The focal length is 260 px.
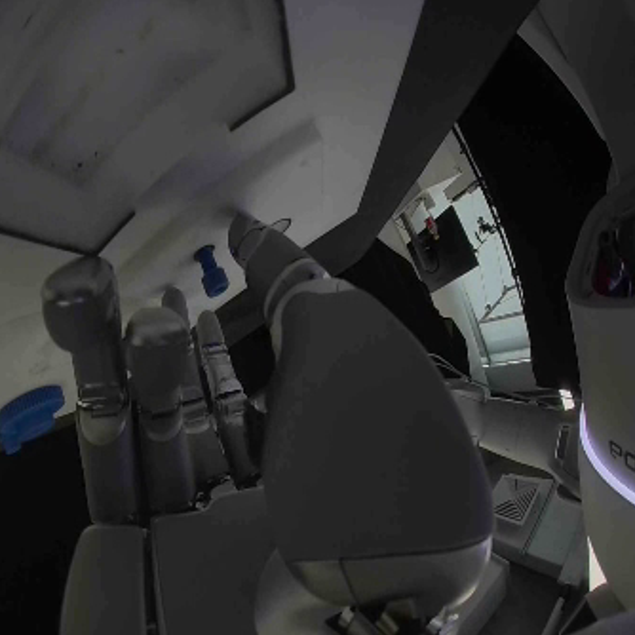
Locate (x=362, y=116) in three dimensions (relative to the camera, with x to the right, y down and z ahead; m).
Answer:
(0.024, -0.079, 0.113)

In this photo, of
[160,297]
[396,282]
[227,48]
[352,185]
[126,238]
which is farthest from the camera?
[396,282]

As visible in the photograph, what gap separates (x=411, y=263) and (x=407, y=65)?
1.696 m

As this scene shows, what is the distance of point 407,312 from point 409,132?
55.20 inches

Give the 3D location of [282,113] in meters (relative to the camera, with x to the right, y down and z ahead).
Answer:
(-0.011, -0.058, 0.080)

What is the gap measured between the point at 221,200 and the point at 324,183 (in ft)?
0.249

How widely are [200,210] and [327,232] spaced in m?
0.191

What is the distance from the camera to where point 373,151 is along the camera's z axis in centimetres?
15.6

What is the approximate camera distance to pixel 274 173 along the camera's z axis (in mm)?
109

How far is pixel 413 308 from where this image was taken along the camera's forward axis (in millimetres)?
1502

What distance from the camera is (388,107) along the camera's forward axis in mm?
119

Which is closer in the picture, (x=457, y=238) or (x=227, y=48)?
(x=227, y=48)

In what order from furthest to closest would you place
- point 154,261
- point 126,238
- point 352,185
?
point 352,185 > point 154,261 > point 126,238

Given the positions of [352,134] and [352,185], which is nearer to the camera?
[352,134]

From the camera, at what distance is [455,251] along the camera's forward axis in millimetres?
1631

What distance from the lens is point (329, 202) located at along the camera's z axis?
0.620 ft

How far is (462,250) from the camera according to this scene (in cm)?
159.1

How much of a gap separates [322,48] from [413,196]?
1.650 m

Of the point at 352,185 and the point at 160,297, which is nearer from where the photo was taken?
the point at 160,297

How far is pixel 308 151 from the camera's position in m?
0.111

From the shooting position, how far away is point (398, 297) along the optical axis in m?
1.497

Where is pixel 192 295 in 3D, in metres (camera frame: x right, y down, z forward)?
(-0.090, -0.013, 0.171)
